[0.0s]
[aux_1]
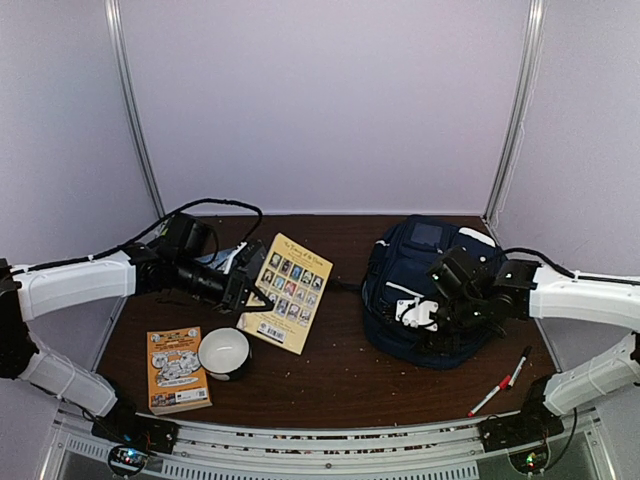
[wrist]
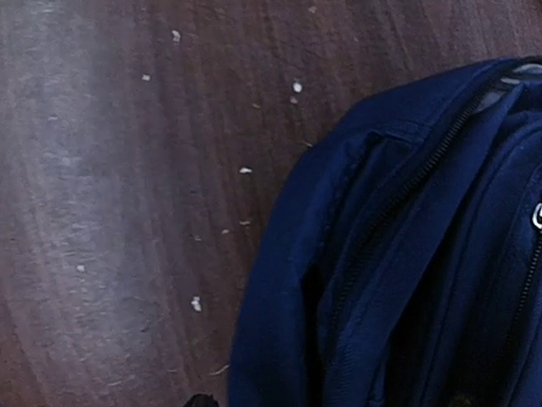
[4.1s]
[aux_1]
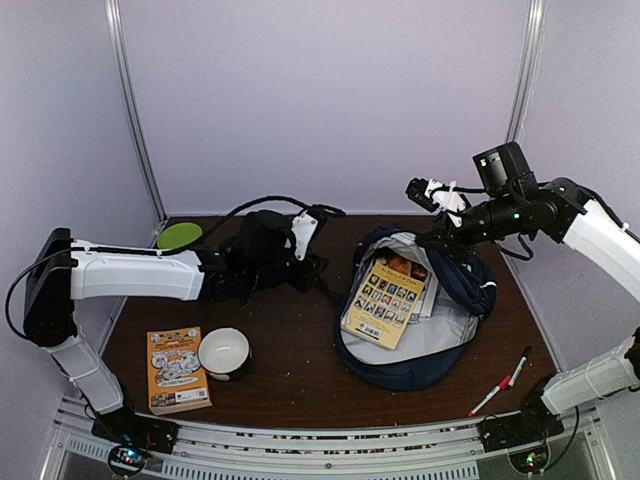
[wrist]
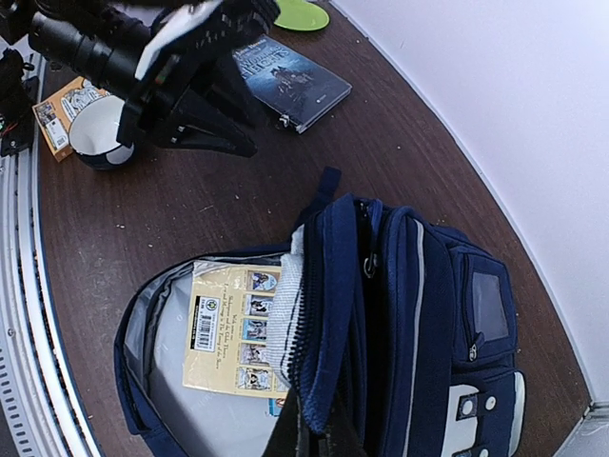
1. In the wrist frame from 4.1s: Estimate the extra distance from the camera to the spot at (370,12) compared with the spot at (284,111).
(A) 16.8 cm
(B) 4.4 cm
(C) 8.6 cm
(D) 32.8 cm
(A) 16.8 cm
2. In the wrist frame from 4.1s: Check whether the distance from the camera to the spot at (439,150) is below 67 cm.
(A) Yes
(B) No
(A) Yes
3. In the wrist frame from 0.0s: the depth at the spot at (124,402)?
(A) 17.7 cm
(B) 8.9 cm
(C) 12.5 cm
(A) 17.7 cm
